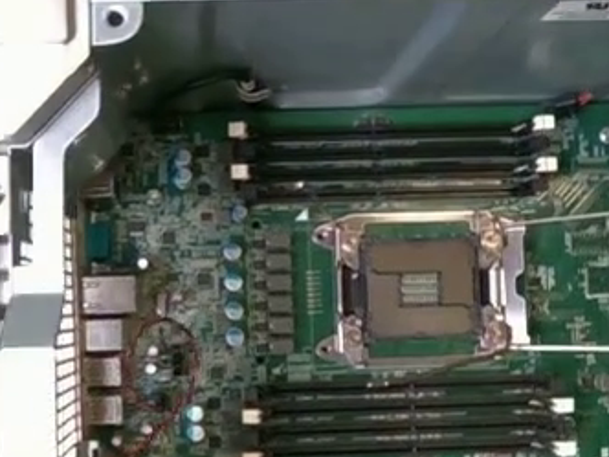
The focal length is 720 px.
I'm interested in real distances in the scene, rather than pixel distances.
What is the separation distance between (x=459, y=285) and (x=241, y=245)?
11.0 cm

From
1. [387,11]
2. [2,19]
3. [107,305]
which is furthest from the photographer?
[107,305]

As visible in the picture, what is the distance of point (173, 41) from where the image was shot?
27.3 cm

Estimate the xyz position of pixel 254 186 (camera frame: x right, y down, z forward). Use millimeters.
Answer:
(-25, -20, 348)

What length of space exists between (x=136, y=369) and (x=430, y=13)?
8.11 inches

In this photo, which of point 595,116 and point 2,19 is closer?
point 2,19

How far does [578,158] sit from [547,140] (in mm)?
27

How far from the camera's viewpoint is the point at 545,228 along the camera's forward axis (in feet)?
1.249

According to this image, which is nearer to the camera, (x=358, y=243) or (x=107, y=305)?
(x=107, y=305)

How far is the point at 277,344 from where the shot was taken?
349 mm

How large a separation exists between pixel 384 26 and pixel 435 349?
16.8 centimetres

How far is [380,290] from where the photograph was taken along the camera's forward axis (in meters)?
0.363

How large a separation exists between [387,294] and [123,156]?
148 millimetres

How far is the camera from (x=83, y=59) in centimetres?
21.0

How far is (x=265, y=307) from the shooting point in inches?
14.01

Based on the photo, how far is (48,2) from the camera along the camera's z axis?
0.679 ft

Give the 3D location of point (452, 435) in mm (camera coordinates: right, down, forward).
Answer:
(72, 102, 360)

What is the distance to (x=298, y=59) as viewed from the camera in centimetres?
29.6

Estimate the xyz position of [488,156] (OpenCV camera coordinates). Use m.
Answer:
(0.091, -0.035, 0.379)

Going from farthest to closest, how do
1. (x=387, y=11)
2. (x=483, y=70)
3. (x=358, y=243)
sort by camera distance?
(x=358, y=243) → (x=483, y=70) → (x=387, y=11)

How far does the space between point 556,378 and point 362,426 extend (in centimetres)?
9.4

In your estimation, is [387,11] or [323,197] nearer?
[387,11]

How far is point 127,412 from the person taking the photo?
1.117 ft
